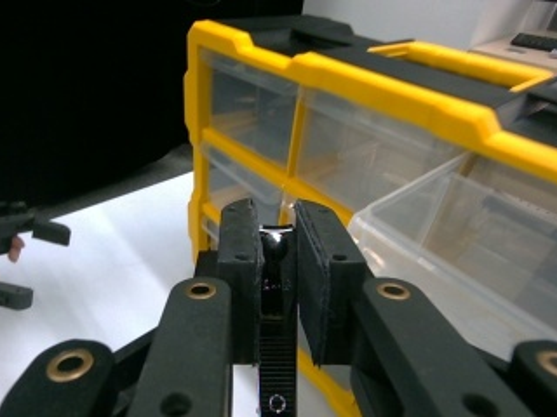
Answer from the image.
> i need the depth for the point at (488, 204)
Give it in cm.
19.1 centimeters
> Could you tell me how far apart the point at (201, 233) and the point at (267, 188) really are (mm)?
160 millimeters
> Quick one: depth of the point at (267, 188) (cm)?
33.5 centimeters
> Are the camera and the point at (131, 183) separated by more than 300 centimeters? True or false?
false
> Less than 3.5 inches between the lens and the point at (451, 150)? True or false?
false
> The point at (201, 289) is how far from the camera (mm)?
71 millimeters
